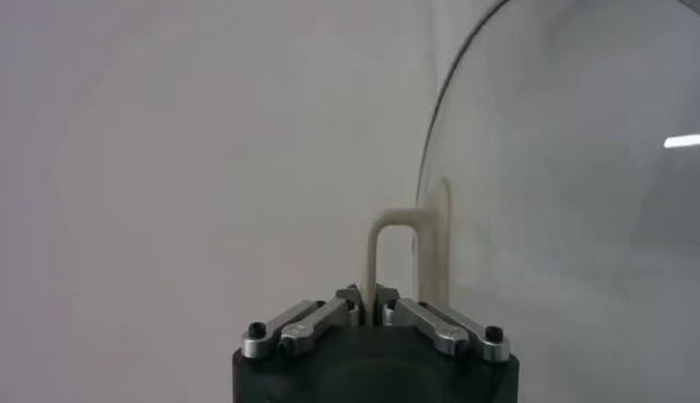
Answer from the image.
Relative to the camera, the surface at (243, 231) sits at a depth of twenty-one inches.
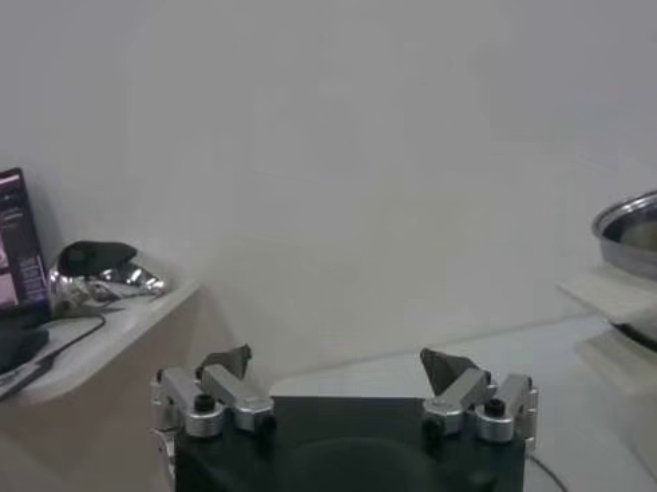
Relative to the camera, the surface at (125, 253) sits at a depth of twenty-seven inches.
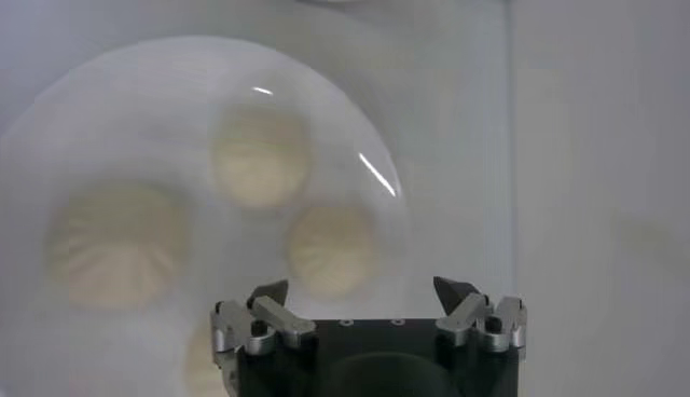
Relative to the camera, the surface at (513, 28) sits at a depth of nineteen inches.
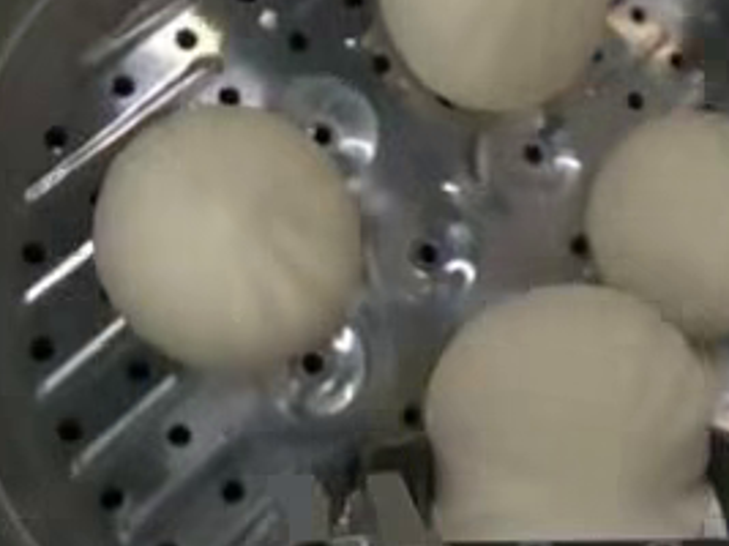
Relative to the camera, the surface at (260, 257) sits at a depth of ten inches.
